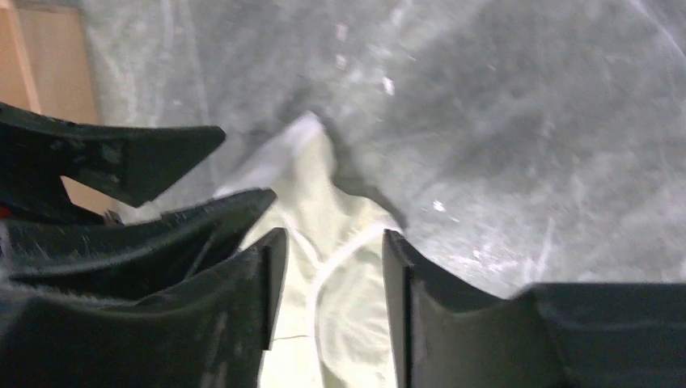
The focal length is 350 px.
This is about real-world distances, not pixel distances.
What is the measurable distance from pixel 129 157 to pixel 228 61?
8.9 centimetres

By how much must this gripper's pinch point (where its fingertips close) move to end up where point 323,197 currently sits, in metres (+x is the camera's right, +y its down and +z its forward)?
(-0.010, -0.015, 0.074)

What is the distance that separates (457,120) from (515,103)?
0.085ft

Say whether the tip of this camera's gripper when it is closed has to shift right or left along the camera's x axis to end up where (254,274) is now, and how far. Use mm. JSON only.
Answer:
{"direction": "left", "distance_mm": 22}

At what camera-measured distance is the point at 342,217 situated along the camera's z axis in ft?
0.720

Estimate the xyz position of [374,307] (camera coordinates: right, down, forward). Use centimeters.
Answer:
(1.6, 7.4, 22.5)

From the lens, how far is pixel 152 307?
0.066 meters

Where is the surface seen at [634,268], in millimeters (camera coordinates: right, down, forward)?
(117, 31, 143)

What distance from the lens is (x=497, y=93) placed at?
0.153 meters

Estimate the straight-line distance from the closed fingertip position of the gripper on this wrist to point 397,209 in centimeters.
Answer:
5.8

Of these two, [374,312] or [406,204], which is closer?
[406,204]

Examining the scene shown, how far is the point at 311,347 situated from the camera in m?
0.273

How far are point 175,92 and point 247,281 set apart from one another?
0.782 ft

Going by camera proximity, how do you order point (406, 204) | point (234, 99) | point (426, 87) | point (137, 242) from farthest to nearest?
point (234, 99), point (406, 204), point (426, 87), point (137, 242)

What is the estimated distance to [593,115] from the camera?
13.6 cm

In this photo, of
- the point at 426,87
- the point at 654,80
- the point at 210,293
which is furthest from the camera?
the point at 426,87

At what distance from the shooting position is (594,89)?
0.439 feet

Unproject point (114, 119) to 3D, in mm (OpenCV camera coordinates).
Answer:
(-232, -72, 344)

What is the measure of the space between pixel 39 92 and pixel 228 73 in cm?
20.7

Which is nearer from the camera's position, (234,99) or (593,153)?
(593,153)

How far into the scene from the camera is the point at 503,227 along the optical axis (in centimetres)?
16.7

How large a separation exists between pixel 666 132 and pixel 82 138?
0.851 feet

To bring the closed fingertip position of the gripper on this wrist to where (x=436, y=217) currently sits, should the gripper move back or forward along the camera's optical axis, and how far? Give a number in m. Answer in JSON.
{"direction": "forward", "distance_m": 0.035}

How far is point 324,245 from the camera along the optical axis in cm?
23.4

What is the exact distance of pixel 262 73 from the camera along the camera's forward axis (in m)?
0.223

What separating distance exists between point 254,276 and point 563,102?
5.31 inches

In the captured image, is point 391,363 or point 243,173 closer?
point 391,363
